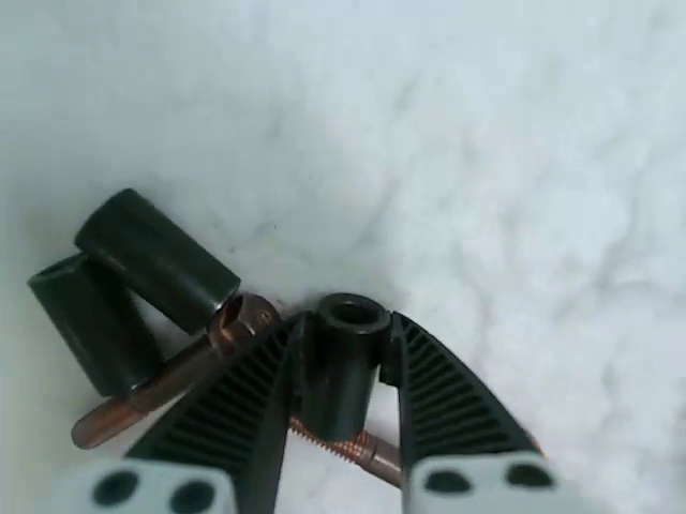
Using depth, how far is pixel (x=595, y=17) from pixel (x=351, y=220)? 6.9 centimetres.
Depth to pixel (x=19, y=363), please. 14.1 centimetres.
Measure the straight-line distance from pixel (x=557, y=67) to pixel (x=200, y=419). 10.4 centimetres.
